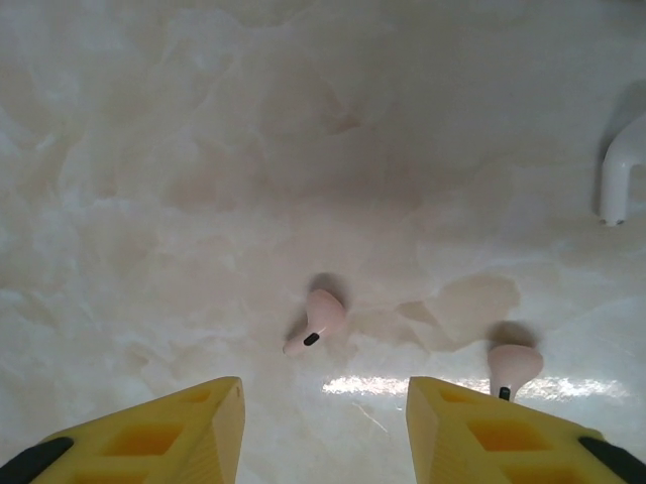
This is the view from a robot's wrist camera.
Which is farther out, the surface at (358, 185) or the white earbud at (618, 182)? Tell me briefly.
Probably the surface at (358, 185).
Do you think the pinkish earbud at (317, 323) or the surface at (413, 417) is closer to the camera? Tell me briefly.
The closer one is the surface at (413, 417).
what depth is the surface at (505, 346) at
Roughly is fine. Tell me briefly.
It's roughly 5 in from the lens.
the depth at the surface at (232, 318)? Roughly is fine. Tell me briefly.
Close to 7 in.
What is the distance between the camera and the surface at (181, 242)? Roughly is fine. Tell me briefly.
7 in or so.
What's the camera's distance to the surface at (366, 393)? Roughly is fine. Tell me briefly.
Its depth is about 6 in.
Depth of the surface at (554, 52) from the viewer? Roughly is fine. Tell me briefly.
The camera is 4 in from the surface at (554, 52).
